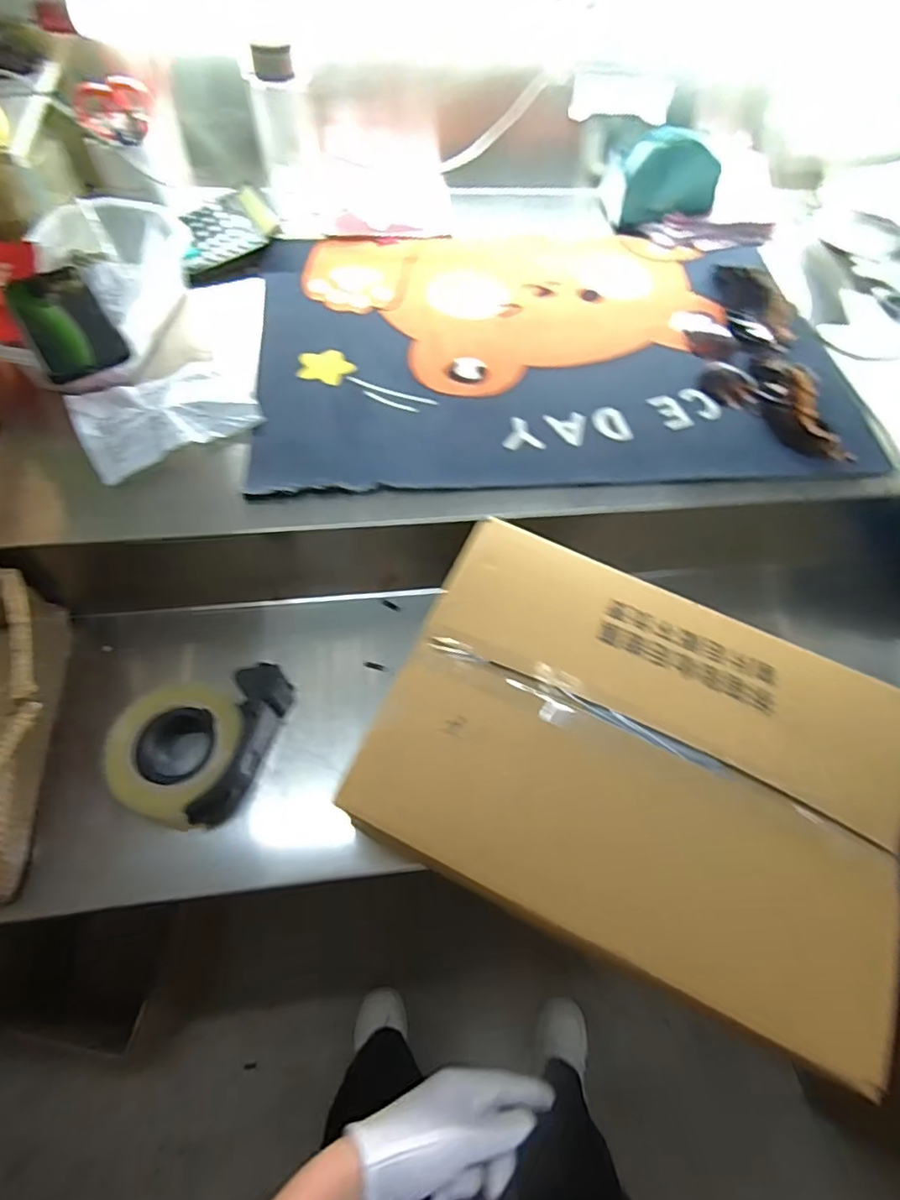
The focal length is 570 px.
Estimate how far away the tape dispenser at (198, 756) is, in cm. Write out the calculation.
Edge pixels: (103, 746), (272, 746)
Real size ~ 16.6 cm
Size in the image = 272 - 103 = 169 px
Distance = focal length * real size / size in the image = 570 * 16.6 / 169 = 56.0 cm
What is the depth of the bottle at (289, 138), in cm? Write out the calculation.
Edge pixels: (269, 43), (304, 235)
Real size ~ 24.2 cm
Size in the image = sqrt((304 - 269)**2 + (235 - 43)**2) = 195 px
Distance = focal length * real size / size in the image = 570 * 24.2 / 195 = 70.7 cm
